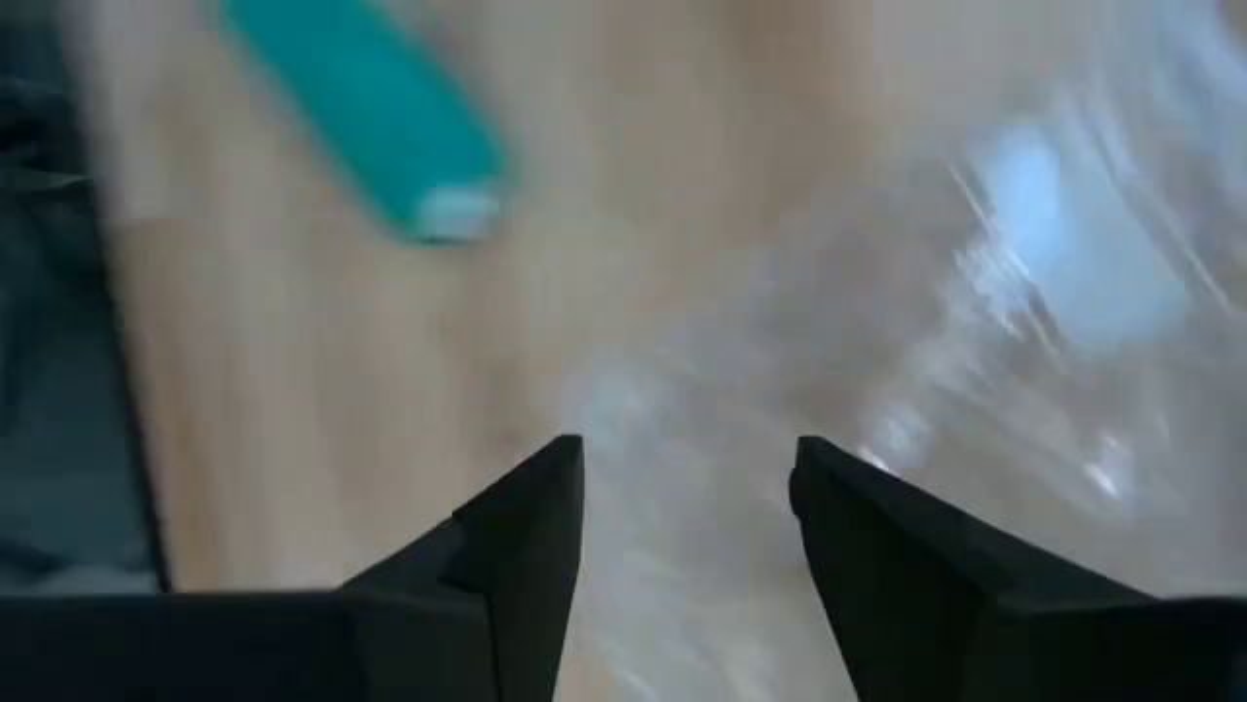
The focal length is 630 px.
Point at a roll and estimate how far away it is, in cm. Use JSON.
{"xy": [380, 108], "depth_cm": 18.3}
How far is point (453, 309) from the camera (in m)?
0.209
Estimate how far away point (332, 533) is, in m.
0.249
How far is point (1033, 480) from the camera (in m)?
0.135
